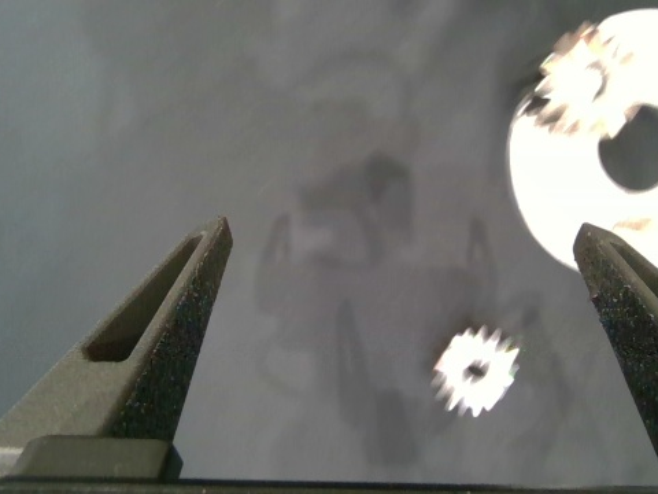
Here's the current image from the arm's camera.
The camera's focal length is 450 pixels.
What depth does the camera see pixel (x=569, y=115) at, in inches?
8.9
Report the depth value at pixel (x=416, y=162). (in inches)
9.5
How far do you reckon the smaller gear located at (x=477, y=371) is from pixel (x=99, y=125), in inches?
9.7
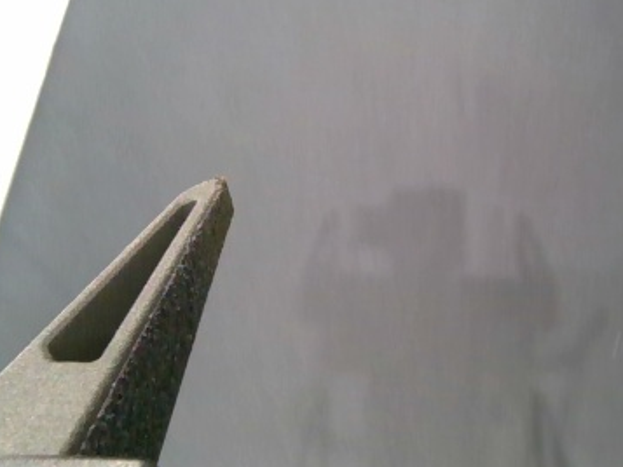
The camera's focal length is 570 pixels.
What depth does the camera see pixel (x=222, y=187) at, in inches?
4.8
Report the depth value at pixel (x=562, y=267). (in inches)
10.7
How far do you reckon pixel (x=156, y=185) is from pixel (x=205, y=142), in inches?
1.4
